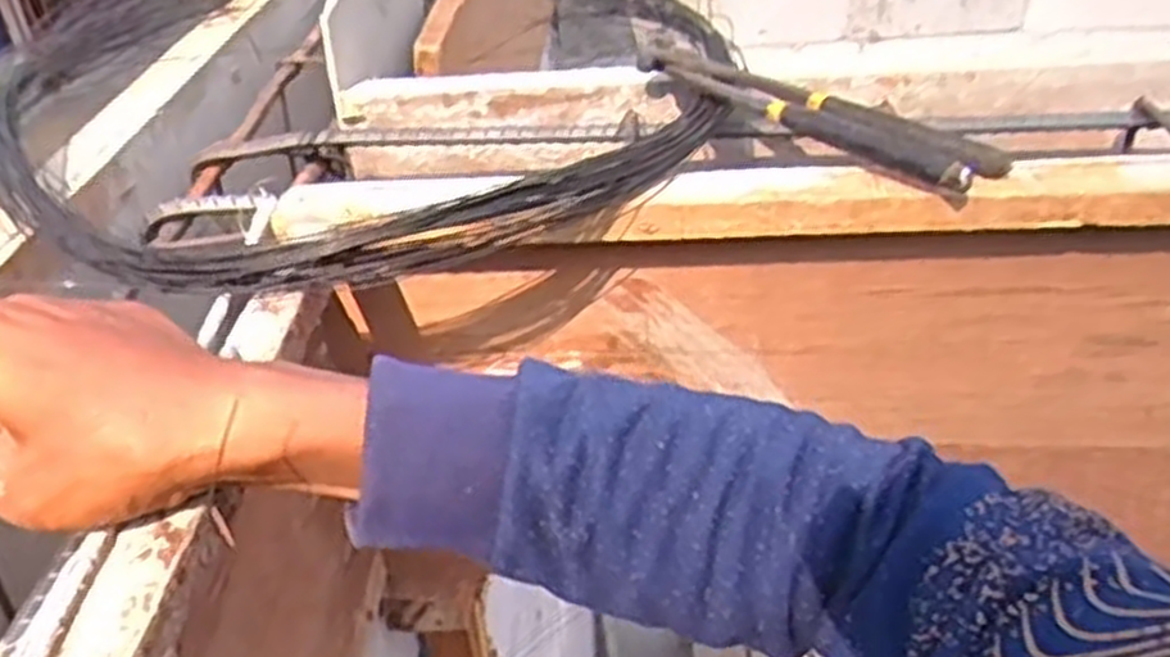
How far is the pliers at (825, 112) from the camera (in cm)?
54.0
